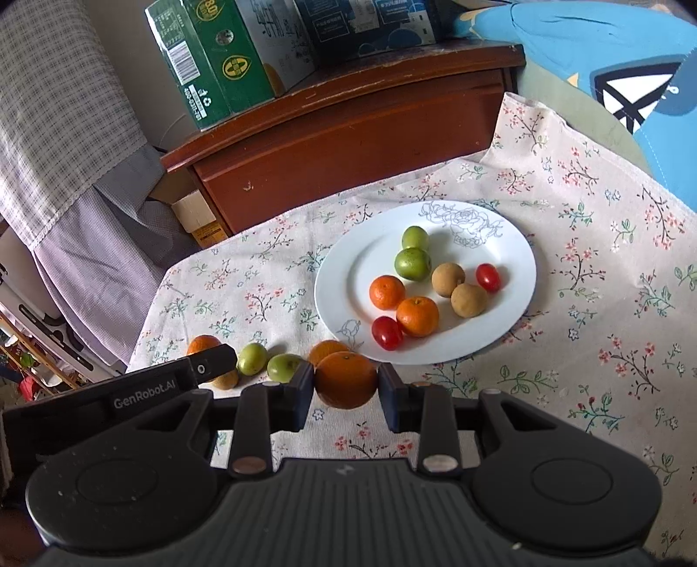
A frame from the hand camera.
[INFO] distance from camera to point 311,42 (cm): 48.5
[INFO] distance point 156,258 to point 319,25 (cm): 55.5
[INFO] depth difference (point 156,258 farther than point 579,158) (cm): 33.3
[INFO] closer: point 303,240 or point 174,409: point 174,409
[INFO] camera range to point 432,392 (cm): 9.1
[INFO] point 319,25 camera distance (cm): 45.3
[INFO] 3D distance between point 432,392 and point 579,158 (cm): 30.3
